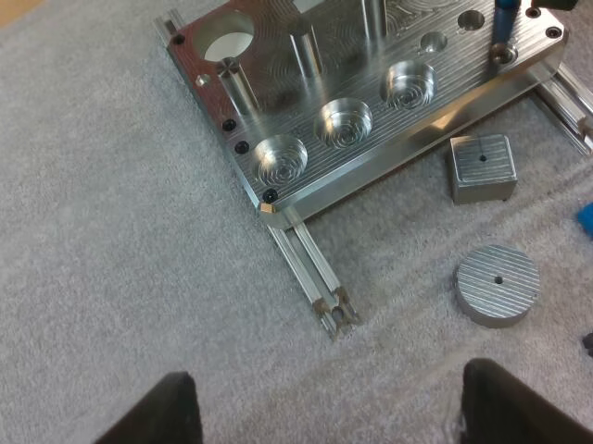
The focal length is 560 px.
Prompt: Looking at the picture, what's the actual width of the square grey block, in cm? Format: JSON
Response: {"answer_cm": 4.2}

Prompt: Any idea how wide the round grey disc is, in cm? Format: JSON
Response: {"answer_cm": 5.0}

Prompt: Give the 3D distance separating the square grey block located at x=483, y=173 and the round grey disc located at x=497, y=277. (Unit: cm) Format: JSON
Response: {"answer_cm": 7.4}

